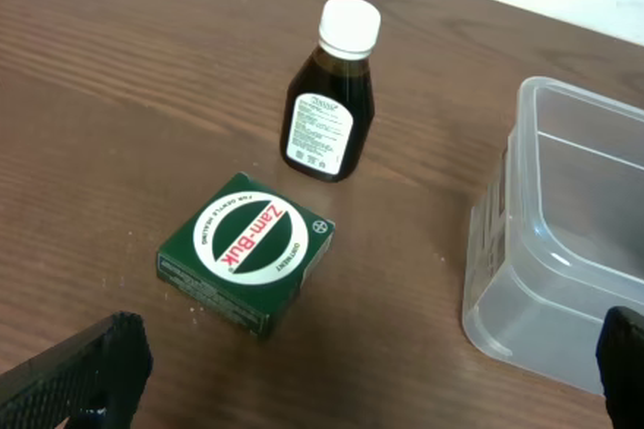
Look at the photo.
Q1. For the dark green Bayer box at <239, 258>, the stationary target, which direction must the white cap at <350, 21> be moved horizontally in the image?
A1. left

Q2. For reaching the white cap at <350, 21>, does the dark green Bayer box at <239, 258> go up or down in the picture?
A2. up

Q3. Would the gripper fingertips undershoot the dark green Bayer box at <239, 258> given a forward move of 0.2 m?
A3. no

